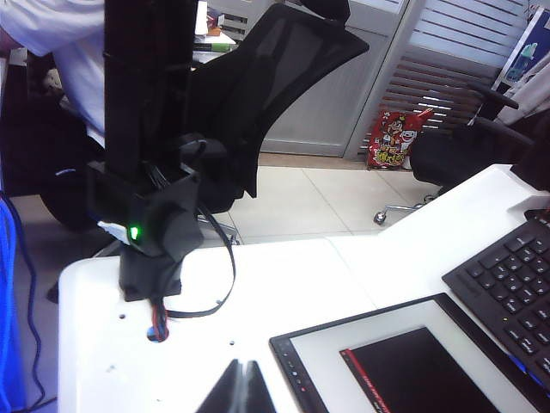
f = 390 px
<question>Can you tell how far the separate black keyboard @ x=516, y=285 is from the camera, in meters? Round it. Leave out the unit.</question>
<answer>0.44</answer>
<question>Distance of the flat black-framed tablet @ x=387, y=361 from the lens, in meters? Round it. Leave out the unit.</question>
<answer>0.37</answer>
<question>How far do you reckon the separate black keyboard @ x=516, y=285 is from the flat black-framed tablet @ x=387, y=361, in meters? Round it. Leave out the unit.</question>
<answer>0.19</answer>
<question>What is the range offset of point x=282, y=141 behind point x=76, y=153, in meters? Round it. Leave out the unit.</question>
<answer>1.17</answer>
